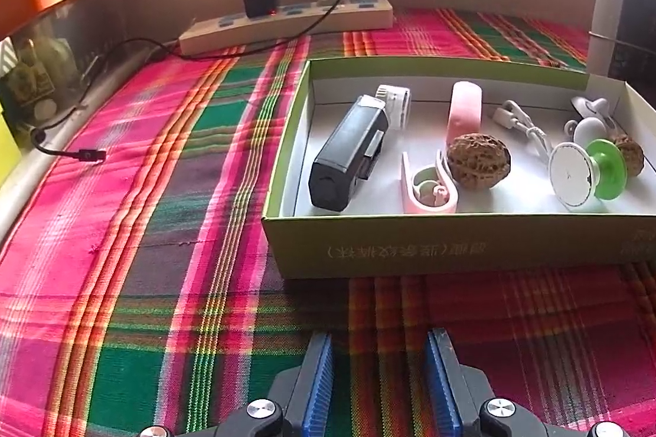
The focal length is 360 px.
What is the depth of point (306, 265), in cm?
13.8
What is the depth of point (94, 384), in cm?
11.1
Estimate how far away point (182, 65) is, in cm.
32.9
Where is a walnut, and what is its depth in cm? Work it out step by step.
Pixel: (479, 158)
Edge pixels: (478, 133), (478, 189)
Size in pixels = 189 - 133 = 56 px
Actual size ~ 2.6 cm
Depth = focal length * actual size / size in pixels = 360 * 2.6 / 56 = 16.7 cm
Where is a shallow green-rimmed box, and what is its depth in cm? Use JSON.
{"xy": [521, 230], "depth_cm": 12.5}
